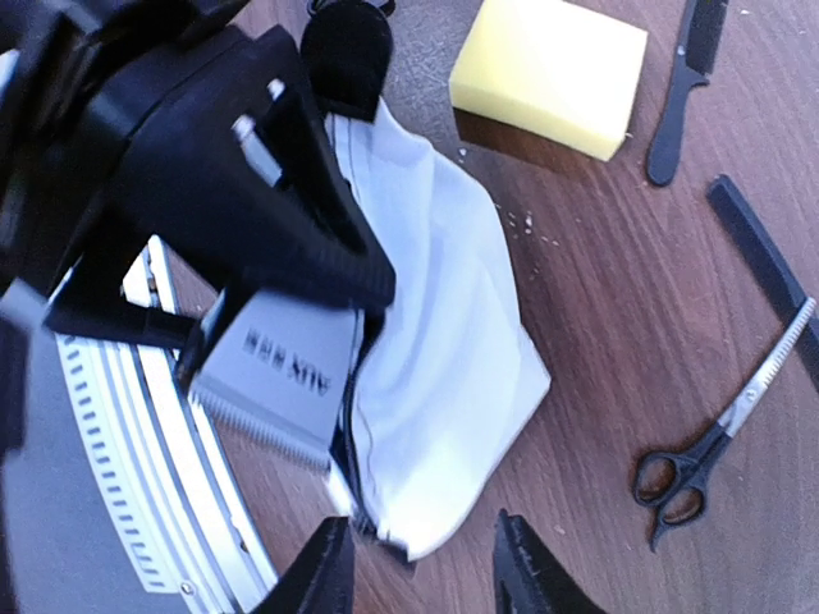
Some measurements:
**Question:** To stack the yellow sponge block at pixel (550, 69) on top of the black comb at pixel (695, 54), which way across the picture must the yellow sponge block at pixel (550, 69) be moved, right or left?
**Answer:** right

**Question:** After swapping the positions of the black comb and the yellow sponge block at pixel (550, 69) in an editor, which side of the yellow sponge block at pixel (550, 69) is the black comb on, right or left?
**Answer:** left

